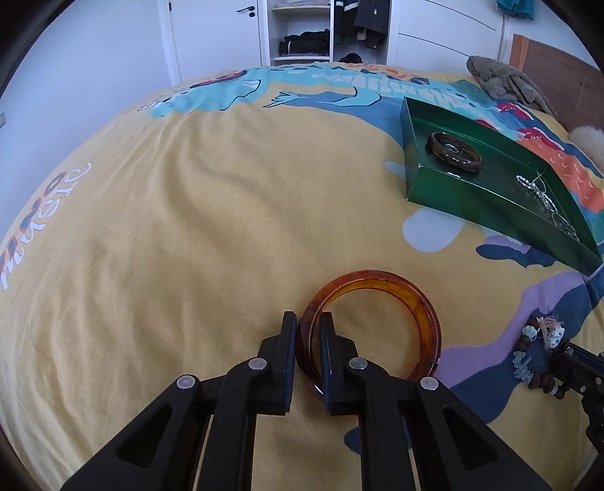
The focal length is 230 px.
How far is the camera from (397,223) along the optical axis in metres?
0.154

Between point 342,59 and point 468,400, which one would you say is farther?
point 342,59

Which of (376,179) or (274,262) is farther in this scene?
(376,179)

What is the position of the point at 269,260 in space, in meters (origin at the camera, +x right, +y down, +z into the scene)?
(-0.023, 0.002, 0.140)

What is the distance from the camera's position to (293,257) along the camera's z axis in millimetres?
141

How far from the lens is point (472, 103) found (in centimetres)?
43.8

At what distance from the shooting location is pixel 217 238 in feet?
0.490

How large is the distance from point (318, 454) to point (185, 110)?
19.41 inches

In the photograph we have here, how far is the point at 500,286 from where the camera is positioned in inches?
4.71

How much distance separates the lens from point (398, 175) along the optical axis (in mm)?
185

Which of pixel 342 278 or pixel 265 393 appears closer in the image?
pixel 265 393

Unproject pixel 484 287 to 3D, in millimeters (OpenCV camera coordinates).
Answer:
(119, 20, 122)

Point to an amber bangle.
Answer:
(378, 325)

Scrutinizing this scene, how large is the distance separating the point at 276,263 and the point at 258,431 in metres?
0.095

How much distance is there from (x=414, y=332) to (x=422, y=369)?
0.074 feet

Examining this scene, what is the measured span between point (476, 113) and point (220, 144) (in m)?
0.554

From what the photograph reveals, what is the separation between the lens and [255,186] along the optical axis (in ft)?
0.582

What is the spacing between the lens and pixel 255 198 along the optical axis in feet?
0.554
